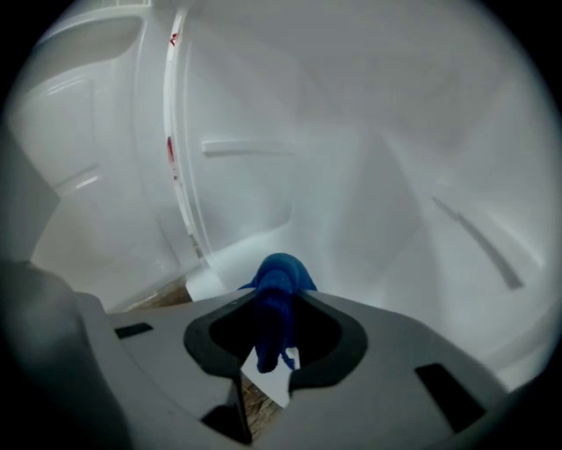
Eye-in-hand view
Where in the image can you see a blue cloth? x=280, y=275
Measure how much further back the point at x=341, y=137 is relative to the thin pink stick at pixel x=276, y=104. Thin pink stick not found.
